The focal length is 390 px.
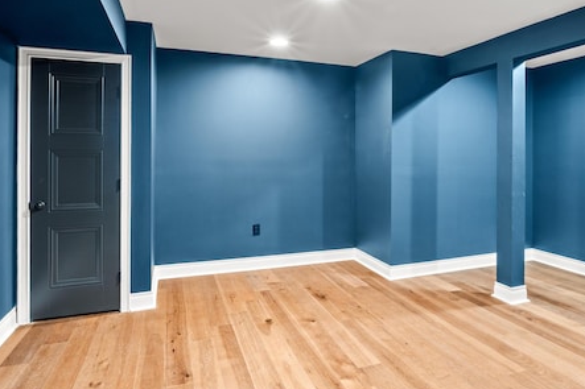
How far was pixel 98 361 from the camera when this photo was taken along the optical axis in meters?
2.65

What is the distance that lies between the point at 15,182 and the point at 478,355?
3.56m

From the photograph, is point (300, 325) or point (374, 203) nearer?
point (300, 325)

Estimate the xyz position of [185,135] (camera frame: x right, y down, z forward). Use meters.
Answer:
(-1.14, -0.65, 4.24)

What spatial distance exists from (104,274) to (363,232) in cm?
275

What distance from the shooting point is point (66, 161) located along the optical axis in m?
3.25

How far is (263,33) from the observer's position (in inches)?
138

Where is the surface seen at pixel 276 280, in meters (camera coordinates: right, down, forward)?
(-0.15, 0.88, 4.20)

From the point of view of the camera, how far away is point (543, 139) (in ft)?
15.1

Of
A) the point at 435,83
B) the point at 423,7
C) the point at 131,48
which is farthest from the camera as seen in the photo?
the point at 435,83

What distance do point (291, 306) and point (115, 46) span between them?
2.57 m

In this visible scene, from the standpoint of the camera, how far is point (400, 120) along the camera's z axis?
13.3 feet

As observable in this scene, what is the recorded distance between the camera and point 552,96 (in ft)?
14.5

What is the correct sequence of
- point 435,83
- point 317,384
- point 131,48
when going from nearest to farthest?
1. point 317,384
2. point 131,48
3. point 435,83

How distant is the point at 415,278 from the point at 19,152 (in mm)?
3763

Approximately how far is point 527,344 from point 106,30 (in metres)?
3.60

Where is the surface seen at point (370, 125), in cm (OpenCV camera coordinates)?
(92, -81, 443)

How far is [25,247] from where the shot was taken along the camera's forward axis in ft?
10.5

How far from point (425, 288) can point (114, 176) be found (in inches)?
120

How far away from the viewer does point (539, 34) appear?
297 cm

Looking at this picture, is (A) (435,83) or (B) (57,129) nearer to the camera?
(B) (57,129)

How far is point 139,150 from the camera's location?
11.1ft

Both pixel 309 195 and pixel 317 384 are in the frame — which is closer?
pixel 317 384
